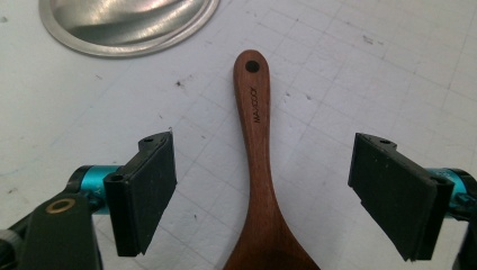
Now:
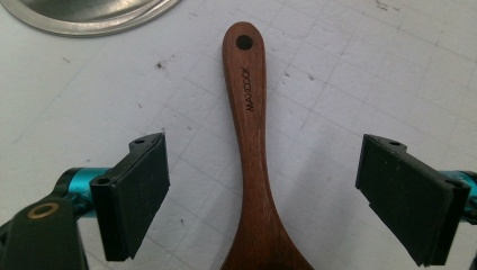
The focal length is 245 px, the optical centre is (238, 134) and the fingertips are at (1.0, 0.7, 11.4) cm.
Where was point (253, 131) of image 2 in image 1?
[259, 139]
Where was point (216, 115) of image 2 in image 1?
[227, 126]
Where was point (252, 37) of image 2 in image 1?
[259, 62]
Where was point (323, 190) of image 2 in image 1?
[319, 193]
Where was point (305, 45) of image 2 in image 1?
[303, 70]
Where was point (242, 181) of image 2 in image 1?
[249, 182]
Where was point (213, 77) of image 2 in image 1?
[224, 94]
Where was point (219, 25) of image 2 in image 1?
[231, 52]
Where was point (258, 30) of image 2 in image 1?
[264, 57]
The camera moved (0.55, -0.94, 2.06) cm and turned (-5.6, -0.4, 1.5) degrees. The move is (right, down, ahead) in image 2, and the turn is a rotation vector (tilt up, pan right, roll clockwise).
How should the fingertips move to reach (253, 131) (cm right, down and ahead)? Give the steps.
In image 1: (259, 139)
Lens distortion: small, but there's too little parallax to triangulate reliably
Depth by eye ≈ 12.1 cm
Right of the camera = (x − centre x) × depth ÷ focal length = (253 − 238) × 12.1 ÷ 245 = 0.7 cm
Down from the camera = (y − centre y) × depth ÷ focal length = (131 − 134) × 12.1 ÷ 245 = -0.1 cm
Offset = (right, down, depth) − fingertips = (0.7, -0.1, 12.1) − (1.0, 0.7, 11.4) = (-0.3, -0.8, 0.7) cm
Between the fingers? maybe
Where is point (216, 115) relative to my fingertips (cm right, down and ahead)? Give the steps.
In image 1: (227, 126)
Lens distortion: small
Corrected for the turn = (227, 126) rotated by (5.6, 0.4, -1.5) degrees = (228, 102)
Parallax in y = 102 − 115 = -13 px
Pixels from centre = 102 − 134 = -32 px
Depth = (focal length × move down − pixels from centre × move ahead) ÷ parallax = (245 × (-0.94) − (-32) × 2.06) ÷ (-13) = (-230.3 − (-65.92)) ÷ (-13) = -164.38 ÷ (-13) = 12.6 cm
Right of the camera = (x − centre x) × depth ÷ focal length = (216 − 238) × 12.6 ÷ 245 = -1.1 cm
Down from the camera = (y − centre y) × depth ÷ focal length = (115 − 134) × 12.6 ÷ 245 = -1.0 cm
Offset = (right, down, depth) − fingertips = (-1.1, -1.0, 12.6) − (1.0, 0.7, 11.4) = (-2.1, -1.7, 1.2) cm
Between the fingers? no
